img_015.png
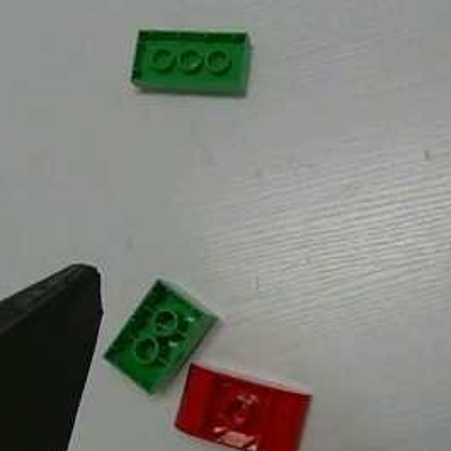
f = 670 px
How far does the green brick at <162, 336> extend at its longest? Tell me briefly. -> close to 51 millimetres
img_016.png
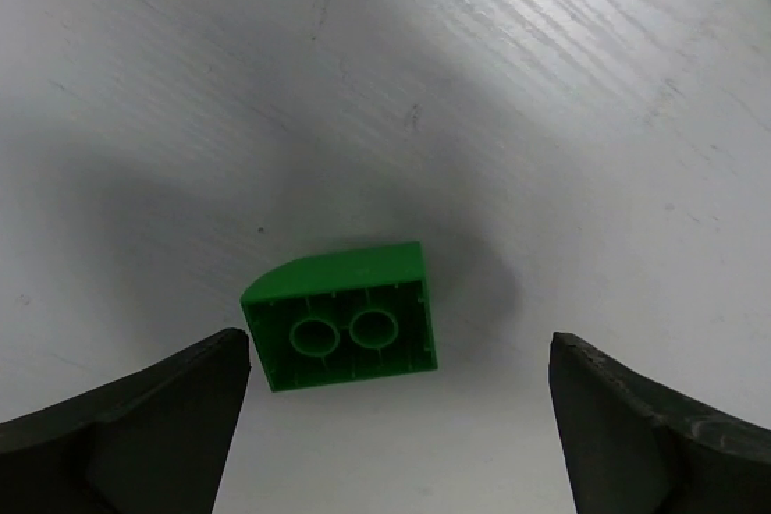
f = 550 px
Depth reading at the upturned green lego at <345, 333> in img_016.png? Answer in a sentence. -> It's about 155 millimetres away.
